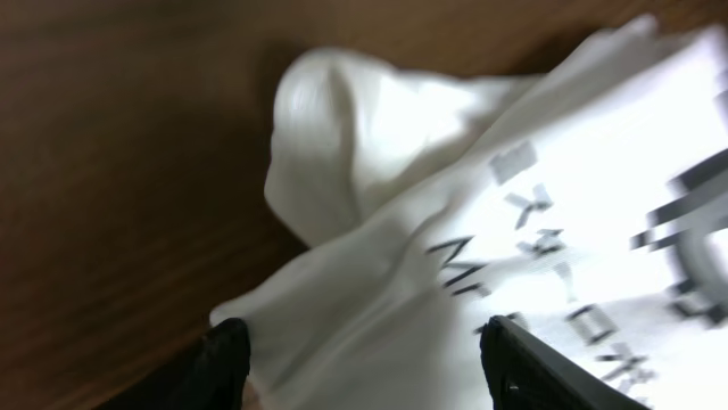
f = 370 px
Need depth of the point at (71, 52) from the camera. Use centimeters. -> 14 cm
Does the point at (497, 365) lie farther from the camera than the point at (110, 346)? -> no
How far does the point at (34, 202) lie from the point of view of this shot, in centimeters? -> 12 cm
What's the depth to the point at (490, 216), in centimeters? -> 12 cm
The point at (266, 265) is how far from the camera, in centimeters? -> 13 cm
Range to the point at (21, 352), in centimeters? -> 11 cm
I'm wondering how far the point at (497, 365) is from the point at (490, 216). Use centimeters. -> 5 cm
